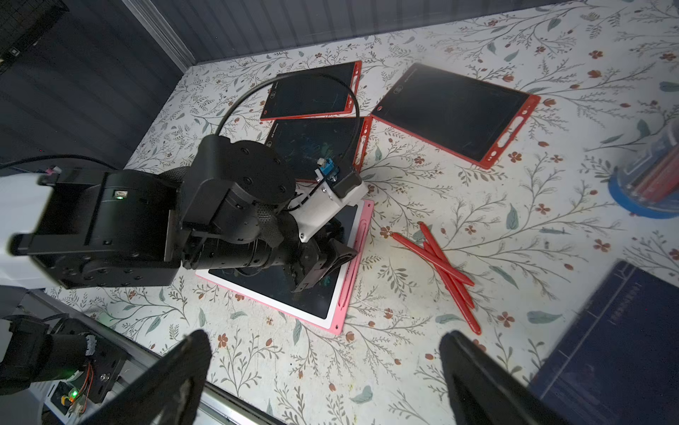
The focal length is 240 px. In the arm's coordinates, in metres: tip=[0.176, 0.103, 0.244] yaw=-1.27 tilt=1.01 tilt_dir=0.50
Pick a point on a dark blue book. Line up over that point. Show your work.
Dark blue book: pixel (607, 378)
Going straight down, the gripper lands at: (388, 351)
Gap right in the picture ≈ 0.194 m
Gap up in the picture ≈ -0.019 m
Picture right, in the arm's axes = (cos(yaw), sin(yaw)) = (cos(-1.27), sin(-1.27)) = (0.296, -0.955)
Picture up, in the arm's axes = (-sin(yaw), cos(yaw)) = (0.955, 0.296)
Move = gap right × picture right + gap up × picture up = 0.194 × (0.296, -0.955) + (-0.019) × (0.955, 0.296) = (0.039, -0.191) m
Target = tip + move = (0.176, 0.103) + (0.039, -0.191) = (0.215, -0.088) m
Distance to move = √(0.039² + (-0.191)²) = 0.195 m
Lined up already (within 0.02 m)? 0.195 ≥ 0.02, so no
